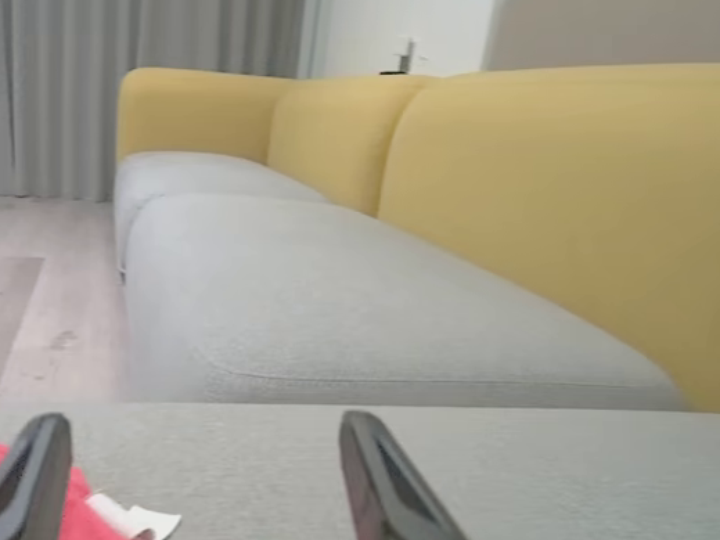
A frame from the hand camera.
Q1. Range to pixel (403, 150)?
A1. Depth: 171.0 centimetres.

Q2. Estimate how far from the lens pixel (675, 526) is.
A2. I'd say 37.6 centimetres.

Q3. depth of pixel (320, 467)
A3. It's about 38.1 centimetres away.

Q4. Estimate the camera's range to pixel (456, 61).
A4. Somewhere near 217.2 centimetres.

